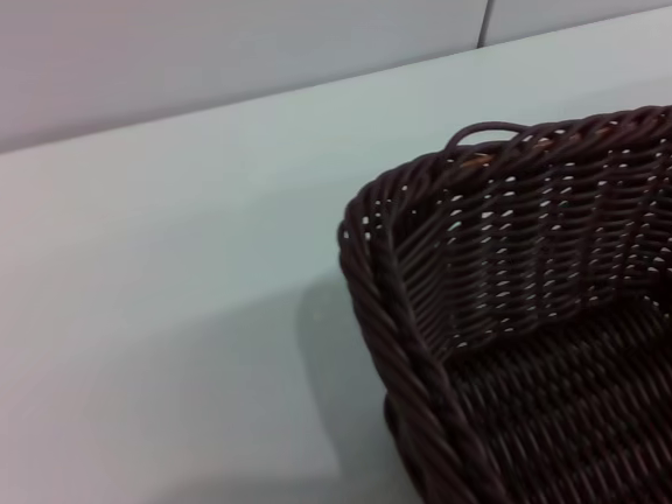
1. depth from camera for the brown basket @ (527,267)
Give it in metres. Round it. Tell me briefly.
About 0.35 m.
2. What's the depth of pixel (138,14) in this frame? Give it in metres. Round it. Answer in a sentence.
It's about 0.42 m away.
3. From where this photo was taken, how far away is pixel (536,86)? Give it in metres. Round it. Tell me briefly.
0.50 m or so.
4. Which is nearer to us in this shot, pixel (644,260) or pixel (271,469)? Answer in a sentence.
Pretty sure it's pixel (271,469).
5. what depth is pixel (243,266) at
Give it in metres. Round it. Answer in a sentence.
The depth is 0.40 m.
